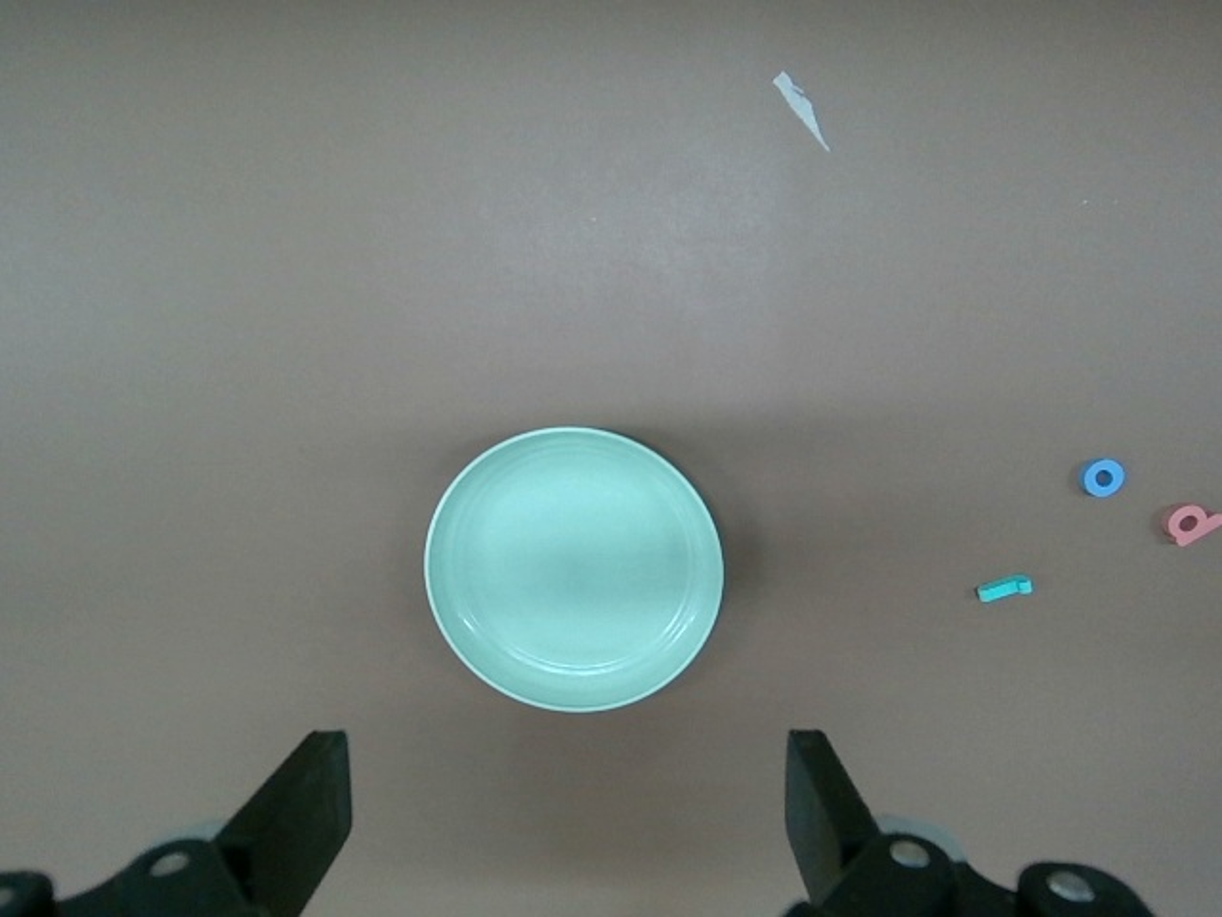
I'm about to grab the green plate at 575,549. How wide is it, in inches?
Close to 7.8 in.
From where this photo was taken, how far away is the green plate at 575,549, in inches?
Around 20.1 in.
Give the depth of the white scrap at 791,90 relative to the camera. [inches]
17.7 in.
